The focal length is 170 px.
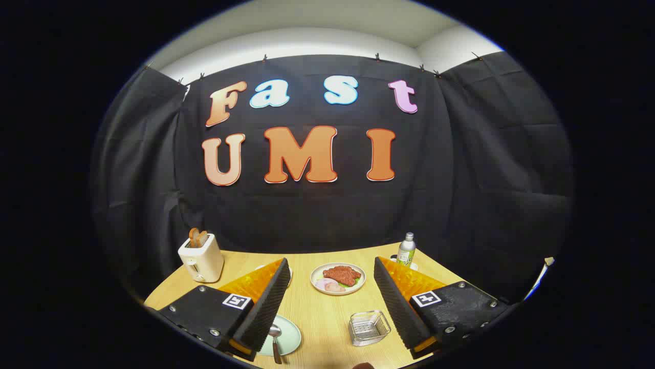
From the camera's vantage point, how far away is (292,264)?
2.157 ft

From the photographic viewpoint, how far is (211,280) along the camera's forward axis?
1.338 feet

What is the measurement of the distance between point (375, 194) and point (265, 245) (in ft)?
2.22

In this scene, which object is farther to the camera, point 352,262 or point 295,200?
point 295,200

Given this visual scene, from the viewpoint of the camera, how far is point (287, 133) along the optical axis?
75.7 centimetres

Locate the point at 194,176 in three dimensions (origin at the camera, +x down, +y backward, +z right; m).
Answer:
(-0.105, -0.750, -0.819)

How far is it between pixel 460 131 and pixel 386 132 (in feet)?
1.66

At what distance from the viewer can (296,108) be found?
74.3cm

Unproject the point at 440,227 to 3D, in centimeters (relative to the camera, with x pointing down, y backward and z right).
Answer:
(26.8, -89.5, 69.8)

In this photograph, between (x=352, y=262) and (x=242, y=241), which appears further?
(x=242, y=241)

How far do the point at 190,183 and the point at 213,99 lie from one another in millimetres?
619

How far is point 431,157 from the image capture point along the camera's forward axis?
835 mm

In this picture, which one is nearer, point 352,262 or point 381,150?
point 352,262

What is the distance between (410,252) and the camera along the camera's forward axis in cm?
49.3

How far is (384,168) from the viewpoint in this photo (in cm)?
83.0

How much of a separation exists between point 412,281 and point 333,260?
663 millimetres

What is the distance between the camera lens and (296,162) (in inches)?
30.86
